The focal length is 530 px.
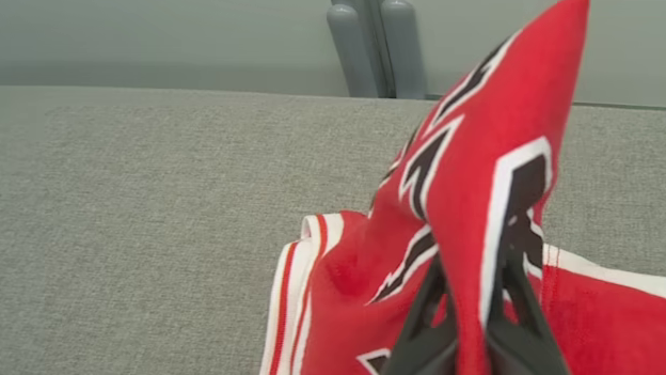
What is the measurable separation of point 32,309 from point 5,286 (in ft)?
0.084

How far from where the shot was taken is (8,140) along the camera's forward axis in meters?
0.408

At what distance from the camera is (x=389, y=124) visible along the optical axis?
0.349 m

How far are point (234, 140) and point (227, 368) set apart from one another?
0.489 ft

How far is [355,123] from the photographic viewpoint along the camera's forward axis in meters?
0.355

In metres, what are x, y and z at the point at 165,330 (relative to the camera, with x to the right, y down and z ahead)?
(-0.083, 0.074, 0.292)

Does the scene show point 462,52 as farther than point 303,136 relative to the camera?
Yes

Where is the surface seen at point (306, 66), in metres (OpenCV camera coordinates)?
(-0.029, -0.154, 0.707)

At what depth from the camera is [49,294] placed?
0.321 metres

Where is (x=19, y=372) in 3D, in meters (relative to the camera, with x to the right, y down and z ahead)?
(-0.155, 0.094, 0.298)

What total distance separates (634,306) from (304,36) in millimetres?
528

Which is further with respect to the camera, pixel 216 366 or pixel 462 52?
pixel 462 52

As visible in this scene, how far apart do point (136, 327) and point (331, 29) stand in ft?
1.391

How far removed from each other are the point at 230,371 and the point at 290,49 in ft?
1.607

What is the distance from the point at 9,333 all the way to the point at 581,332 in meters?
0.293

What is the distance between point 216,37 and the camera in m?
0.702

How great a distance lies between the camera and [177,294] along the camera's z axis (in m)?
0.302

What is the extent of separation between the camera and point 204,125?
14.81 inches

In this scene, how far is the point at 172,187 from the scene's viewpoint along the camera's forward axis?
0.347 metres

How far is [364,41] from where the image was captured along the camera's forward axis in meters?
0.623
